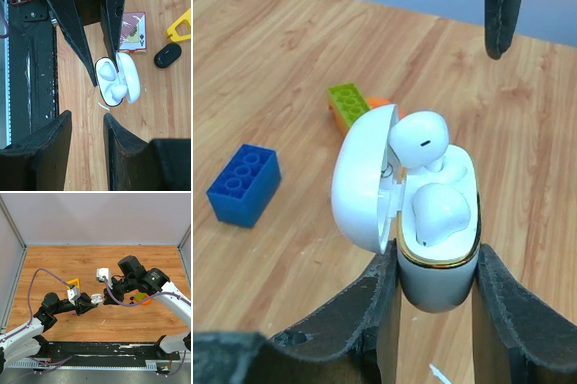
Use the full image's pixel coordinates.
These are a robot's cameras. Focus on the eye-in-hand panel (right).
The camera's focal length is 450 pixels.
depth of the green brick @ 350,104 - 19.3 inches
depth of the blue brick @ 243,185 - 16.0 inches
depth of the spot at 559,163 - 18.9 inches
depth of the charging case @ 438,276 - 4.3 inches
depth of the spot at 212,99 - 21.4 inches
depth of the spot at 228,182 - 15.6 inches
